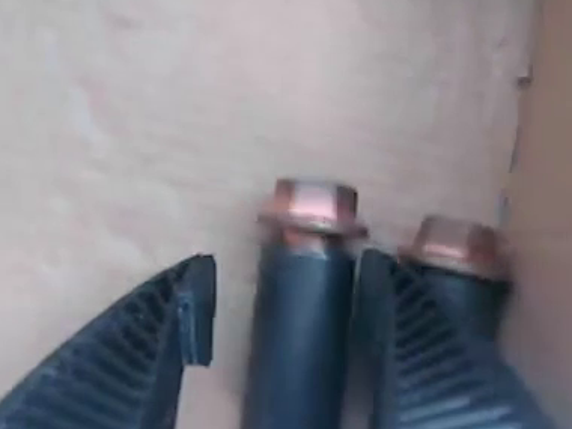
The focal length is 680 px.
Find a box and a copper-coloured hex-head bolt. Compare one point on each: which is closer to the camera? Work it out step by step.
Box: pixel (115, 9), depth ≈ 15.0 cm
Copper-coloured hex-head bolt: pixel (456, 246), depth ≈ 12.5 cm
Compare the depths: 12.5 < 15.0
Answer: copper-coloured hex-head bolt
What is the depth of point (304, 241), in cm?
12.2
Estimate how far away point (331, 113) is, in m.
0.145
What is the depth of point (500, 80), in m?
0.150
